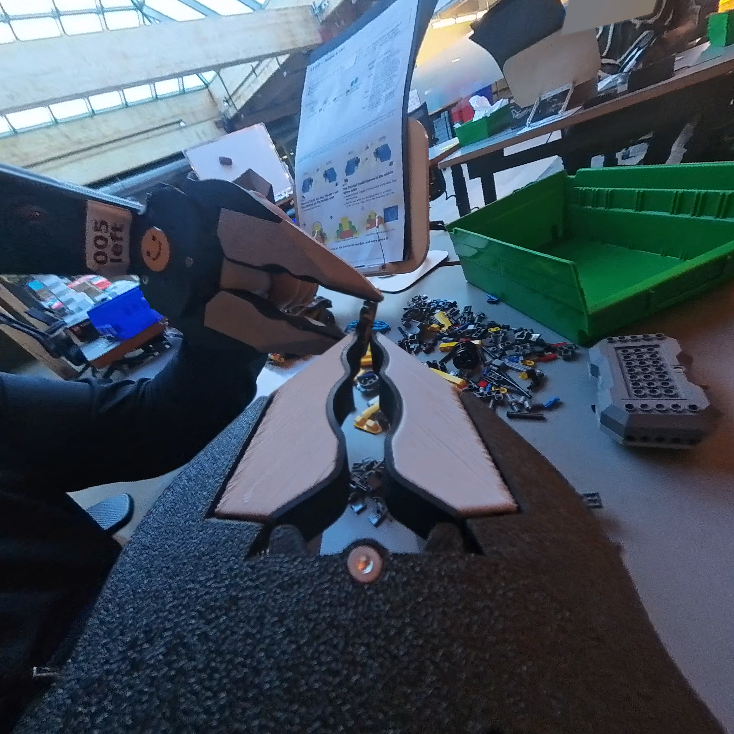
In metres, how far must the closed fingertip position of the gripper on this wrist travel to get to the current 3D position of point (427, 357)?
0.283

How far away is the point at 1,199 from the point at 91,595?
0.333m

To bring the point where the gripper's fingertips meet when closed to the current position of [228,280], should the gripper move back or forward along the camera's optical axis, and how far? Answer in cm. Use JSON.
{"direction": "forward", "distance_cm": 3.8}

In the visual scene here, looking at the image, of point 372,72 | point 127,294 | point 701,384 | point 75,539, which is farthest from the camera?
point 127,294

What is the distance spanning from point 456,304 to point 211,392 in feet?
1.249

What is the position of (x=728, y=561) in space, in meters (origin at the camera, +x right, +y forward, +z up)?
(0.201, 0.171, -0.108)

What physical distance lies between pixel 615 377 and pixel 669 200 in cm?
29.2

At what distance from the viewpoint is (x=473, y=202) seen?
2.914m

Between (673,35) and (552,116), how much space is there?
81.6 cm

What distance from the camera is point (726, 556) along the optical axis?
17.3cm

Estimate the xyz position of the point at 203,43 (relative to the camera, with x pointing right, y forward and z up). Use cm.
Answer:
(-245.8, 463.2, 486.2)

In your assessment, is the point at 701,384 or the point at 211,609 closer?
the point at 211,609

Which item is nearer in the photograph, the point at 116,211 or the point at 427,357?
the point at 116,211

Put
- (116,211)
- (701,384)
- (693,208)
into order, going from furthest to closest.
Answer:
(693,208), (701,384), (116,211)

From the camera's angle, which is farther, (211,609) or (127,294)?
(127,294)

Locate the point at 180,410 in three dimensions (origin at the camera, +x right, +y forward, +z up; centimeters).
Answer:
(-21.0, 34.7, -4.8)

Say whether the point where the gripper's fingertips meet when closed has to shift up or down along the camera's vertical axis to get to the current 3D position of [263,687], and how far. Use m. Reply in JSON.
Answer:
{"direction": "down", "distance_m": 0.055}

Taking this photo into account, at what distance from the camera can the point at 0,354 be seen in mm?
3693

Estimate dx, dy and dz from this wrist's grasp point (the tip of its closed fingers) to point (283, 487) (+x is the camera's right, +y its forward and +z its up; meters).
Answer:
(-0.018, -0.085, -0.041)

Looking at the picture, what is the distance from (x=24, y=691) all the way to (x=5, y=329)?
5060 millimetres

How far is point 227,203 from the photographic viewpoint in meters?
0.166

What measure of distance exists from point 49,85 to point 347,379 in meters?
6.174

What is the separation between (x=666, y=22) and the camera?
4.887 feet

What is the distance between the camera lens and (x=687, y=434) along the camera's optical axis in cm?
20.4

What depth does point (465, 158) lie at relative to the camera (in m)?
1.585

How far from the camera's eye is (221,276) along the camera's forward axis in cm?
18.8

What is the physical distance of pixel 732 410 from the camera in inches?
9.03
